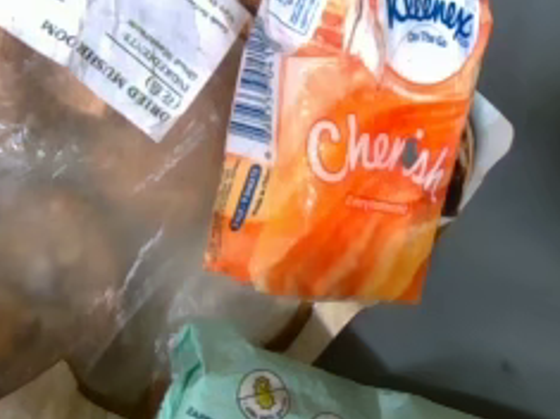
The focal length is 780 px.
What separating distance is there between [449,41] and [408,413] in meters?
0.088

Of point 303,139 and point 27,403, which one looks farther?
point 27,403

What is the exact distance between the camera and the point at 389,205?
0.170 metres

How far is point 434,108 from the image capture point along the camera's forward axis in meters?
0.168

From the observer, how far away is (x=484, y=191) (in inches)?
8.27

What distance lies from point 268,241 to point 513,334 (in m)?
0.085

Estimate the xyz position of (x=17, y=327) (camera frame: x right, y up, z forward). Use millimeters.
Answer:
(-60, -28, 188)

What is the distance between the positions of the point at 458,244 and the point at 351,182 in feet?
0.199

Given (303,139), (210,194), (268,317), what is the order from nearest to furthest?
(303,139) < (210,194) < (268,317)

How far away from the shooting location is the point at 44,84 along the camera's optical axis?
6.35 inches

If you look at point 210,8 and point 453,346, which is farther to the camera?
point 453,346

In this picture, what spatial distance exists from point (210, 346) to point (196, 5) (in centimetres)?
7.6

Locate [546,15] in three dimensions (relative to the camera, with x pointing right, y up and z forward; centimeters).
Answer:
(7.5, 5.5, 21.4)

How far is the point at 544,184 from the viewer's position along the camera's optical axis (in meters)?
0.209

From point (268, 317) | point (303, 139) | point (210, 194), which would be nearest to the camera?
point (303, 139)

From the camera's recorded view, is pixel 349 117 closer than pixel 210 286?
Yes

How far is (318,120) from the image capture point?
0.518ft

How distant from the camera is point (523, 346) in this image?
8.05 inches

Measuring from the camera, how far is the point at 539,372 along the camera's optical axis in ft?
0.667

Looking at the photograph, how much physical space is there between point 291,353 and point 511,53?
103 millimetres

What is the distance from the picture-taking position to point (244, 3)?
0.183 meters

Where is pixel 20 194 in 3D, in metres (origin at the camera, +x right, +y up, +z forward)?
(-0.053, 0.003, 0.169)

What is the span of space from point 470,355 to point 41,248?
112 millimetres
